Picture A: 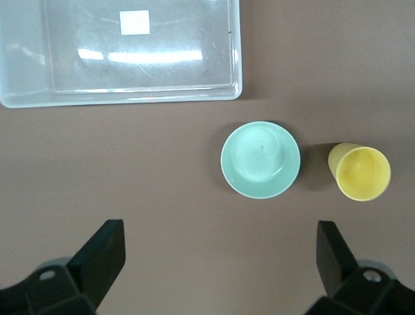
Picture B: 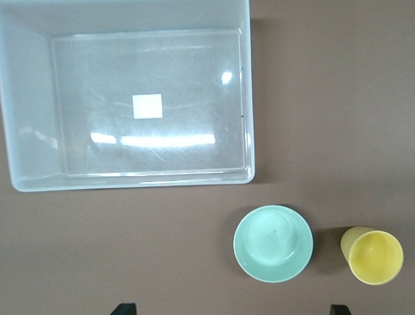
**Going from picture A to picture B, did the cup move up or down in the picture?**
down

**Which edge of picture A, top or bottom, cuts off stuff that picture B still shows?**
top

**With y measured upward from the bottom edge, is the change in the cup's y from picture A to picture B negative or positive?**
negative

